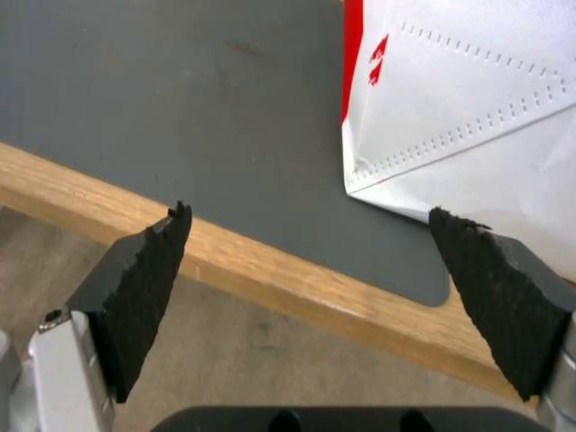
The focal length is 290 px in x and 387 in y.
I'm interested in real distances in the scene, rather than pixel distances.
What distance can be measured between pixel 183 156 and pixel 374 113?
15.8 centimetres

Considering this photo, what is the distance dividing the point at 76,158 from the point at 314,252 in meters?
0.20

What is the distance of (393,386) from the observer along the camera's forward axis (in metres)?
0.88

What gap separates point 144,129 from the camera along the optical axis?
0.874ft

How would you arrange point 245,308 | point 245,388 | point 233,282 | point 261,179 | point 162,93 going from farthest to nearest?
point 245,308, point 245,388, point 162,93, point 261,179, point 233,282

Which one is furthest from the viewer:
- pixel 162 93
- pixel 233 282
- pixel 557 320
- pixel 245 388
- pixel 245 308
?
pixel 245 308

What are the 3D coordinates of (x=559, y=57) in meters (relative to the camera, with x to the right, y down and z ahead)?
(0.133, -0.059, 0.142)

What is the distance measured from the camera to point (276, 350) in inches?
35.98

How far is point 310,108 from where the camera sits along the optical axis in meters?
0.30

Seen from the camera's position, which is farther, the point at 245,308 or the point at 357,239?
the point at 245,308

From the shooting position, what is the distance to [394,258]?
0.21 m

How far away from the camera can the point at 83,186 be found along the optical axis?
225 millimetres

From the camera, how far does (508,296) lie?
0.283 feet

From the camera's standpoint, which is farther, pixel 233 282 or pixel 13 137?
pixel 13 137

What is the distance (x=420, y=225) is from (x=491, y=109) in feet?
0.27

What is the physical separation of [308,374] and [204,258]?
77.0 centimetres

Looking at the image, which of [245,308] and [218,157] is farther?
[245,308]

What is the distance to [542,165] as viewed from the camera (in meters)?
0.17

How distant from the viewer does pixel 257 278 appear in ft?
0.63

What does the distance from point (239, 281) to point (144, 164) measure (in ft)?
0.39

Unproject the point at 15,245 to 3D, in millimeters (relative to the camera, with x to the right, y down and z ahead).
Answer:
(-954, 72, 1016)

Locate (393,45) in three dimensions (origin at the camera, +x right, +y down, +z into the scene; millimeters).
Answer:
(63, -77, 174)

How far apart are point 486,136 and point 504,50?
37 mm
